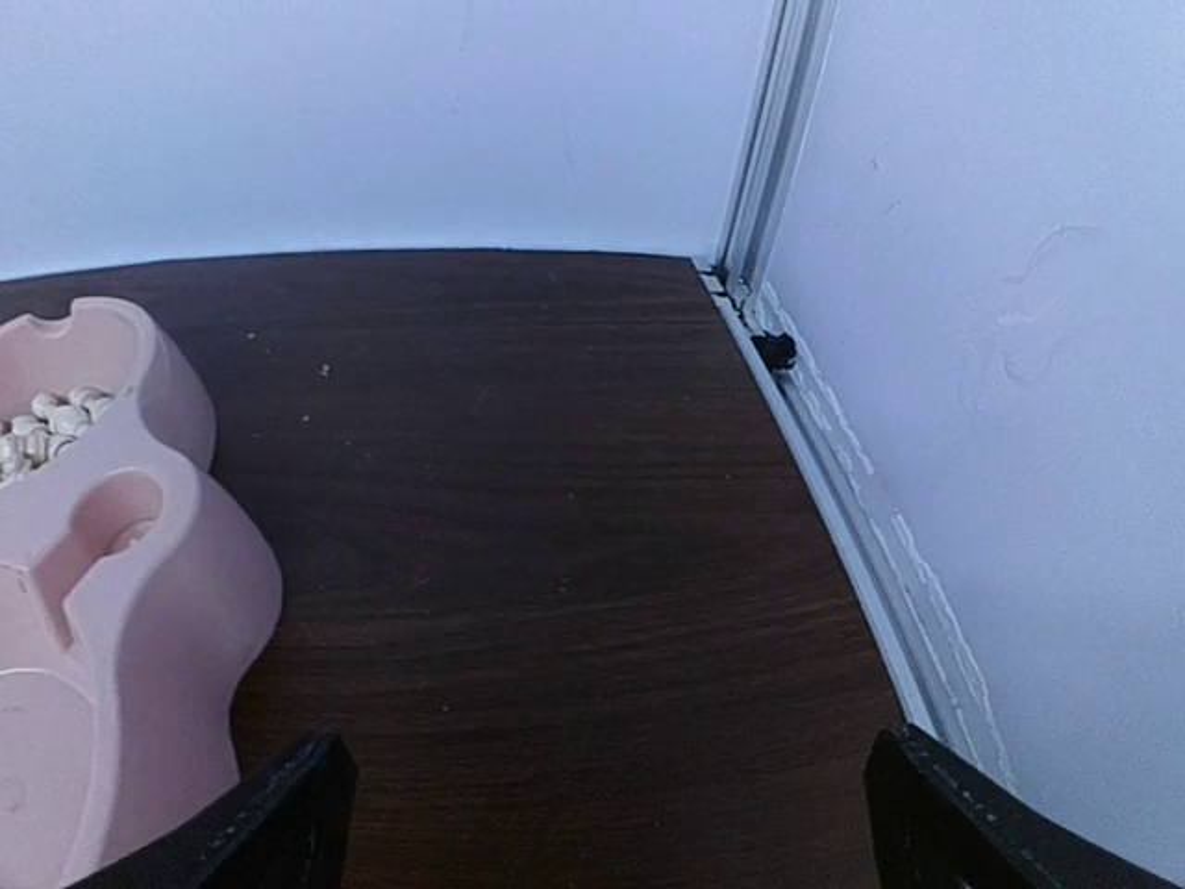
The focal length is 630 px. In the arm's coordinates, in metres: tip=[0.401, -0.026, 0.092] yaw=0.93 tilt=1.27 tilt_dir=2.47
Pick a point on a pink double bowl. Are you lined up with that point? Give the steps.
Pink double bowl: pixel (137, 575)
Spot straight below the gripper: (579, 864)
Error right in the image ≈ -0.126 m
Error up in the image ≈ 0.045 m
Image right, in the arm's axes = (cos(yaw), sin(yaw)) = (cos(0.93), sin(0.93)) = (0.598, 0.802)
Image up, in the arm's axes = (-sin(yaw), cos(yaw)) = (-0.802, 0.598)
Move = error right × image right + error up × image up = -0.126 × (0.598, 0.802) + 0.045 × (-0.802, 0.598) = (-0.111, -0.074) m
New position = tip + move = (0.401, -0.026) + (-0.111, -0.074) = (0.290, -0.100) m
Length of the move = √((-0.111)² + (-0.074)²) = 0.133 m
Lined up (within 0.02 m)? 0.133 ≥ 0.02, so no
